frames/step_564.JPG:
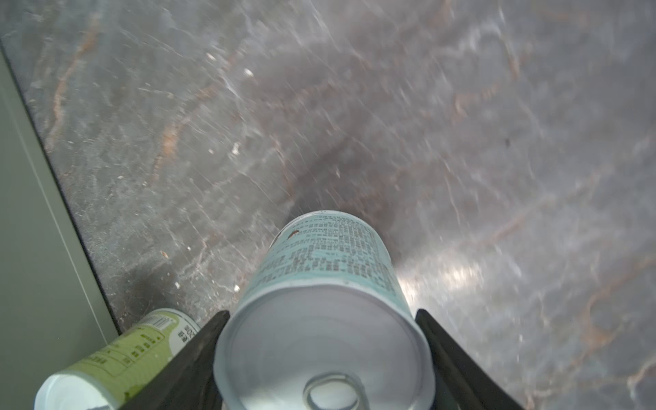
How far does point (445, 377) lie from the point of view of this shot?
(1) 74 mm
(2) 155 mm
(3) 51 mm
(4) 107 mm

(1)

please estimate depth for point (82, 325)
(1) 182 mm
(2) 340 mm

(1)

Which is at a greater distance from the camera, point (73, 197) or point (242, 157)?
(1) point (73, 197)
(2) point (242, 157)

(1)

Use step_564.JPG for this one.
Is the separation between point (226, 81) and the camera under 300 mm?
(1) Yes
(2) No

(1)

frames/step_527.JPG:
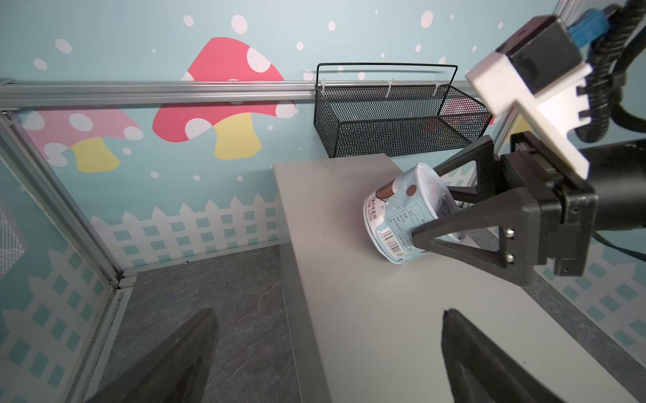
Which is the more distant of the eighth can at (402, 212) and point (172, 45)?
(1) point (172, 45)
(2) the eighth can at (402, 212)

(1)

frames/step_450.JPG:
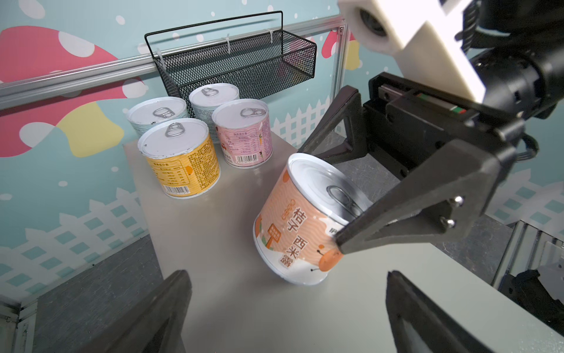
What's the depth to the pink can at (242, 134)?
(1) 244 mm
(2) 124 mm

(1)

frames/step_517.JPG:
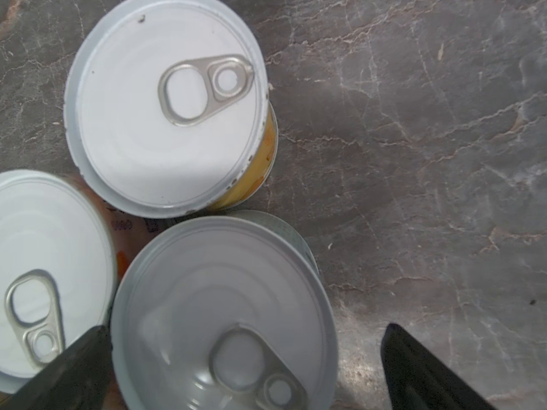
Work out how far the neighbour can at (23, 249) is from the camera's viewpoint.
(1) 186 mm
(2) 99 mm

(2)

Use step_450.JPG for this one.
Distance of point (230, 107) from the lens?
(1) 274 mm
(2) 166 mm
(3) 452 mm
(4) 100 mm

(1)

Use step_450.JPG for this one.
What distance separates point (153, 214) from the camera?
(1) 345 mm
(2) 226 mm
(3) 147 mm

(2)

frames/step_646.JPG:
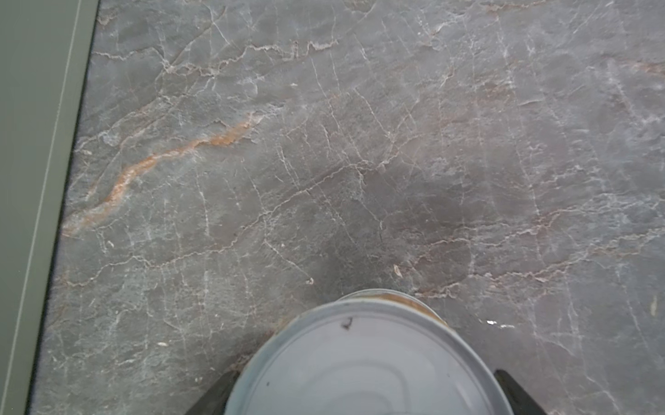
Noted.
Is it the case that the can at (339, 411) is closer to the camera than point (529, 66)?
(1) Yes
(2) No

(1)

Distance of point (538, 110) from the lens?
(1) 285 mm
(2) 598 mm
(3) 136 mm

(3)

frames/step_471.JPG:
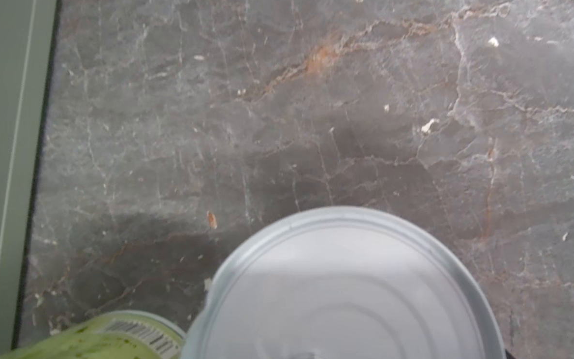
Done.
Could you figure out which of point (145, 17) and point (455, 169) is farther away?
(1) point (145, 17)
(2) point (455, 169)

(1)

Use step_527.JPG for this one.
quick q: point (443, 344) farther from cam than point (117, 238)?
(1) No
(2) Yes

(1)

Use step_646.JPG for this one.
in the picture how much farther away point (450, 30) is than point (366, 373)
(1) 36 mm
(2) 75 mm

(2)

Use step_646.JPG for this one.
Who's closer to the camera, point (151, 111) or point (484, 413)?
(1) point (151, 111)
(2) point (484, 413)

(2)

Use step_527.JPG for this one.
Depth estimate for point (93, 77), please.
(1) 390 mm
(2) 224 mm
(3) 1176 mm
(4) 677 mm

(1)

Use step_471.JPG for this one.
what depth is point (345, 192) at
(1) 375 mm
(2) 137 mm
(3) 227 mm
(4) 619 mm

(2)

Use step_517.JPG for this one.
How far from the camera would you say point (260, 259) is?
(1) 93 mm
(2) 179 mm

(1)

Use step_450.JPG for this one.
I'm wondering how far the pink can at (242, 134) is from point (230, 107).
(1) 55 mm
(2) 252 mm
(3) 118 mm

(1)

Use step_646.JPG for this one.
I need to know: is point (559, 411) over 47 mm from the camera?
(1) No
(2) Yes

(2)

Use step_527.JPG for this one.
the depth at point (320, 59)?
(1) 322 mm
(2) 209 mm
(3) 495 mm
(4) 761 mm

(3)

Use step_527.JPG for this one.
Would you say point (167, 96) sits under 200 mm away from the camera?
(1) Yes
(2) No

(2)

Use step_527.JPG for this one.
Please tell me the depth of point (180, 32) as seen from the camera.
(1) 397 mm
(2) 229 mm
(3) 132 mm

(1)

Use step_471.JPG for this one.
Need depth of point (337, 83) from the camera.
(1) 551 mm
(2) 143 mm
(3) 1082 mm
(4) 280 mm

(2)

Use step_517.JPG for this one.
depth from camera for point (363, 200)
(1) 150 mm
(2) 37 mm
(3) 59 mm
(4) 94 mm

(1)

